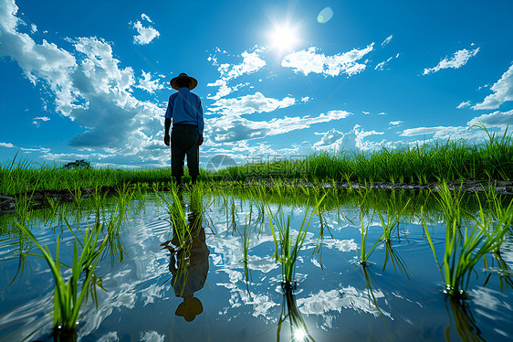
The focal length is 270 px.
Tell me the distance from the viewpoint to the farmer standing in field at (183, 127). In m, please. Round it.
4.12 metres
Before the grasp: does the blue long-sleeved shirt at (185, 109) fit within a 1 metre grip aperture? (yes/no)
yes
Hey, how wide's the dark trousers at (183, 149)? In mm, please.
439 millimetres
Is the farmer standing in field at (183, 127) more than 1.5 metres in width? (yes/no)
no
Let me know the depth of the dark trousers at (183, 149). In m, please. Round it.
4.23 metres
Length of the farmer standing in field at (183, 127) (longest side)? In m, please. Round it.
1.71 metres
